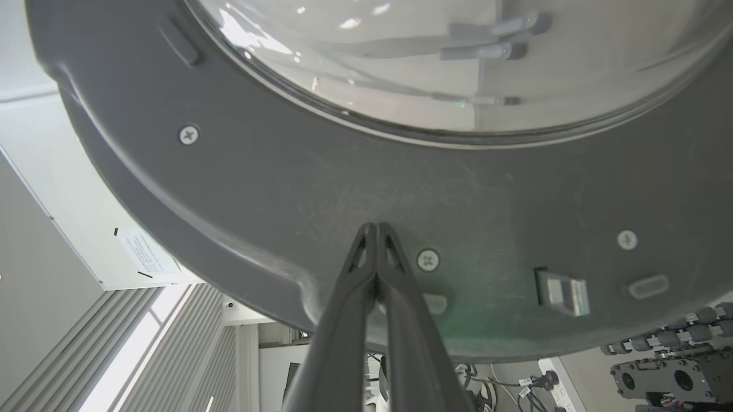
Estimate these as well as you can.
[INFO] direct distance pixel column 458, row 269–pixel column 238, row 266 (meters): 0.089
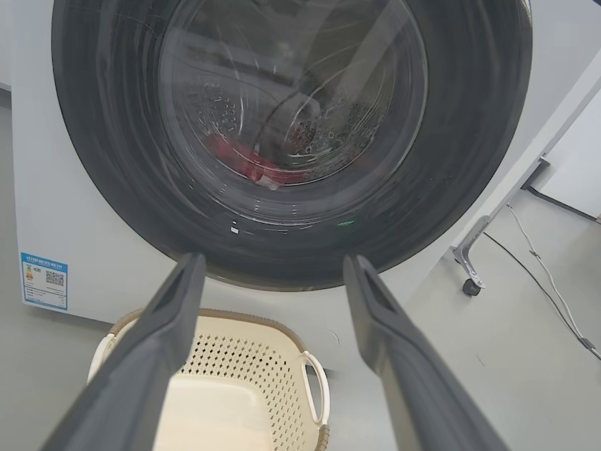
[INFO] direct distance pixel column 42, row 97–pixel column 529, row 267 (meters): 1.821
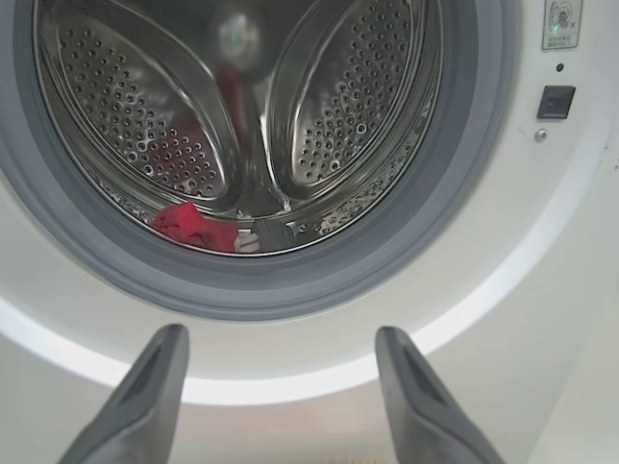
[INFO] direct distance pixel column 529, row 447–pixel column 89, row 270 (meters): 0.439
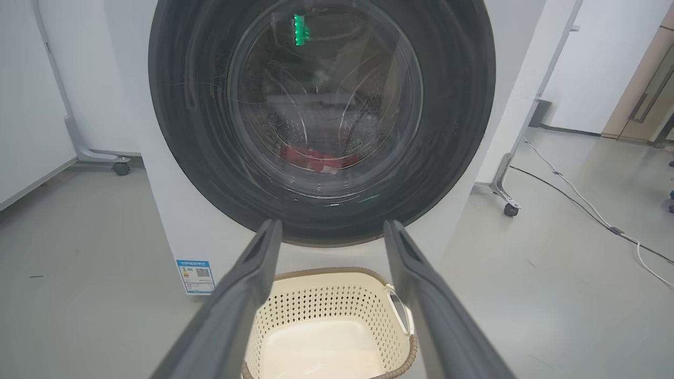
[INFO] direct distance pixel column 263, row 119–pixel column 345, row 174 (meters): 0.174
